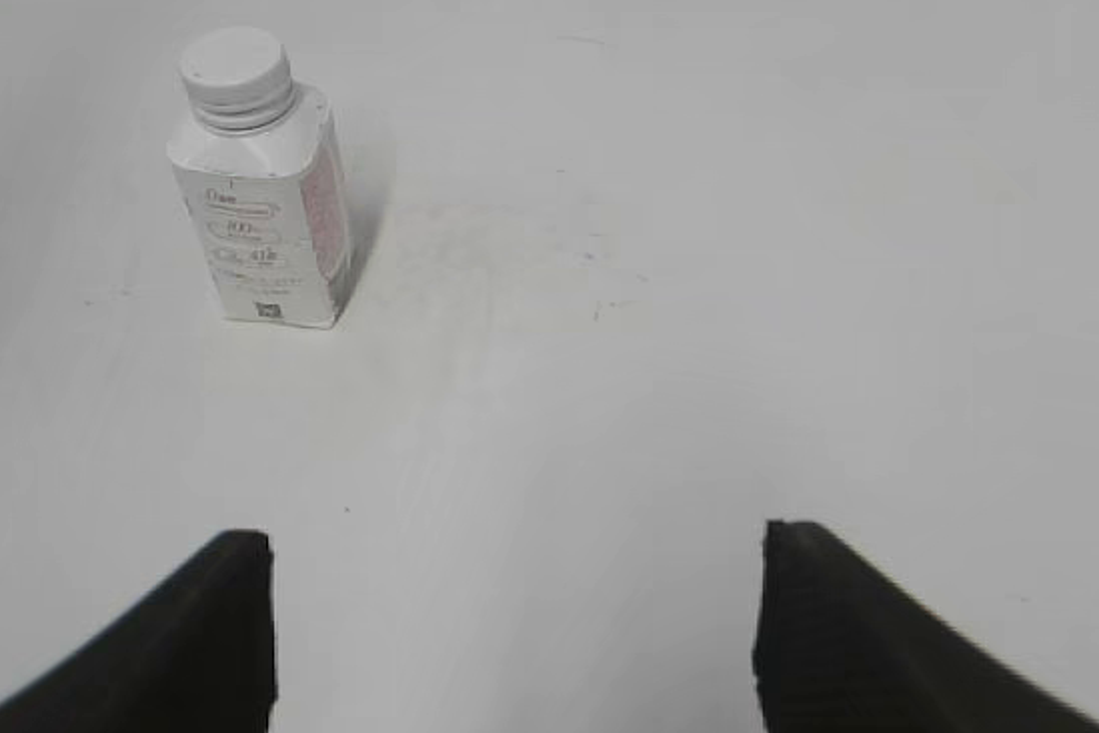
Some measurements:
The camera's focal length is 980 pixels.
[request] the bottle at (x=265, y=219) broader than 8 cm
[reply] nope
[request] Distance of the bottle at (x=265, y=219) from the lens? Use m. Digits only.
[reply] 0.391
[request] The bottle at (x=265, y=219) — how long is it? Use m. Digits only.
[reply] 0.127
